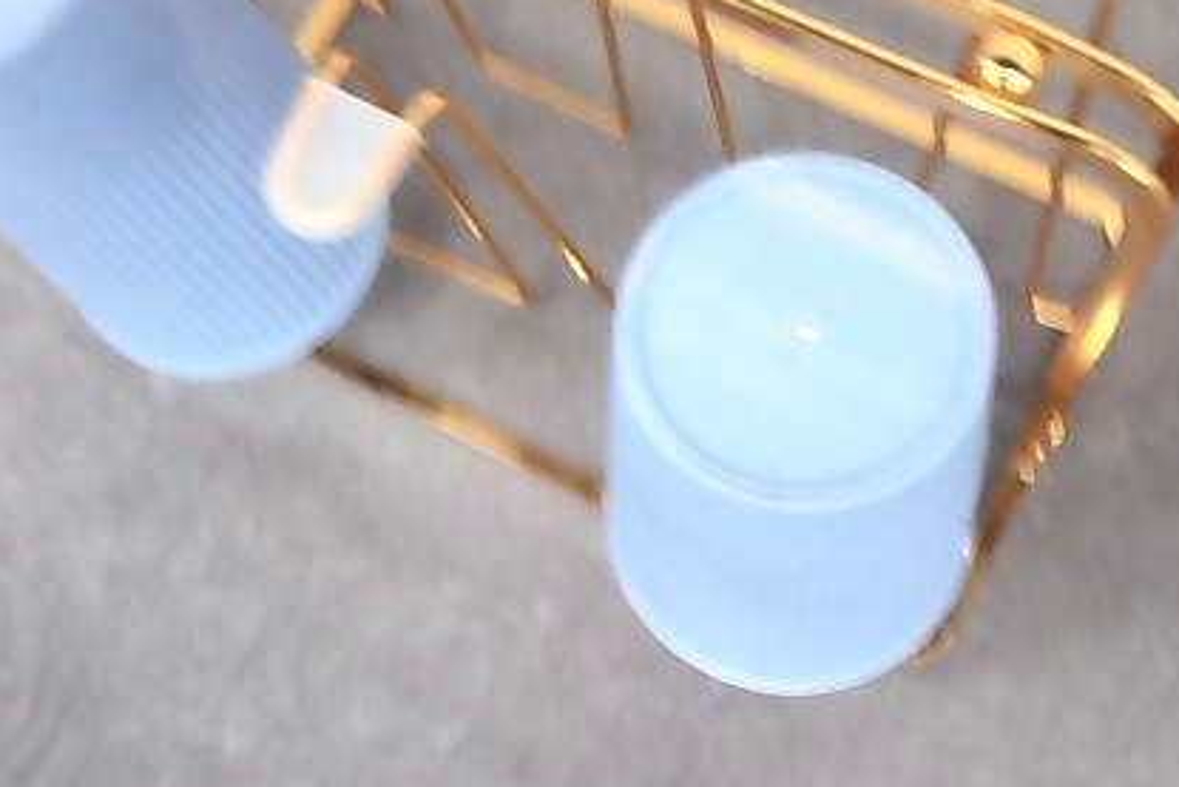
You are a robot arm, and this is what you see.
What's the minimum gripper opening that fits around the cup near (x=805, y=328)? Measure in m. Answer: 0.057
